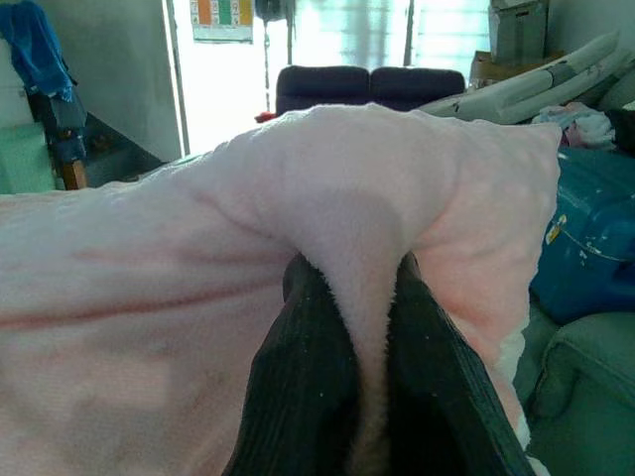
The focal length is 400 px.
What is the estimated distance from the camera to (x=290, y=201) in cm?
8.8

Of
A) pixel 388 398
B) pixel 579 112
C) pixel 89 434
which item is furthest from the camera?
pixel 579 112

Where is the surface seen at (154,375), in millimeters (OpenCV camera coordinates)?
(-41, 35, 100)

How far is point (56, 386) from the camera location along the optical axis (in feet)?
0.33

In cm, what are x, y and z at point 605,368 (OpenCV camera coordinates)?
(43.1, 20.3, 60.7)

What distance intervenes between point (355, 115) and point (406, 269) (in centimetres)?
4.3

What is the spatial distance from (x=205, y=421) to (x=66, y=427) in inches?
1.30

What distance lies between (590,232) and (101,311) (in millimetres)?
832

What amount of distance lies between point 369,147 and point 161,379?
2.96 inches

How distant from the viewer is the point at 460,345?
0.201 feet

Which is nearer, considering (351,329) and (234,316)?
(351,329)

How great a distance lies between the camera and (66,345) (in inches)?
4.14

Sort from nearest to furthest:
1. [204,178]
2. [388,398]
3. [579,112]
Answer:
1. [388,398]
2. [204,178]
3. [579,112]

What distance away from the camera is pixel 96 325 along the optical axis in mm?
108

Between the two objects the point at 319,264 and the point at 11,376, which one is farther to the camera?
the point at 11,376

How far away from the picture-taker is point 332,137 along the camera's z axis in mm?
90

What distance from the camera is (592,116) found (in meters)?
1.25

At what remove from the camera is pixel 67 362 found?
0.10 m

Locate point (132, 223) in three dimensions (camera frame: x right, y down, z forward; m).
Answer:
(-0.056, -0.003, 0.120)

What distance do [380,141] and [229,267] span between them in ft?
0.17

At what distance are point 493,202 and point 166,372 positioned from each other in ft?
0.33

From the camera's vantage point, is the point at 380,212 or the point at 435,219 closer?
the point at 380,212

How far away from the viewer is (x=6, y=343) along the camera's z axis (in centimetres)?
10.8
